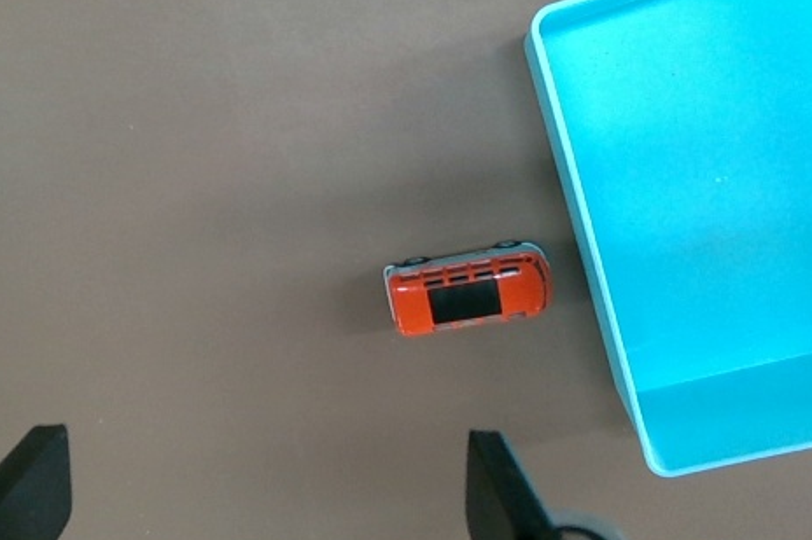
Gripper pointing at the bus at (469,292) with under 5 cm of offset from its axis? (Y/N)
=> N
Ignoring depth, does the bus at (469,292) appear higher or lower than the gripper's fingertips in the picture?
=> Higher
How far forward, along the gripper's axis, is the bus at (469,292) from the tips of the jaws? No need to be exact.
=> Around 13 in
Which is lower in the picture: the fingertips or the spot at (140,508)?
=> The spot at (140,508)
